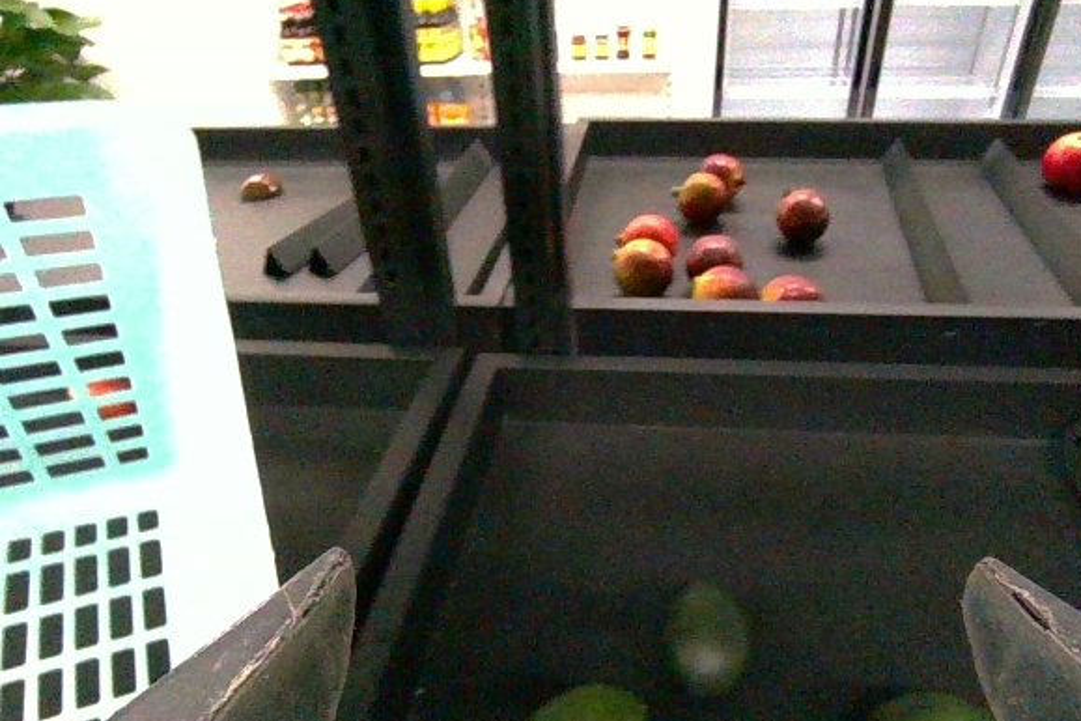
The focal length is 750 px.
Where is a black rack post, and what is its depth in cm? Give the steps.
Pixel: (387, 129)
Edges: (348, 157), (428, 139)
Size in pixels = √((428 - 348)² + (157 - 139)²) = 82 px
Physical size ≈ 7.7 cm
Distance from the camera = focal length · physical size / size in pixels = 750 · 7.7 / 82 = 70.4 cm
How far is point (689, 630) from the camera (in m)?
0.545
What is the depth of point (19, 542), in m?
0.371
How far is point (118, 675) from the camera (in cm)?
33.4
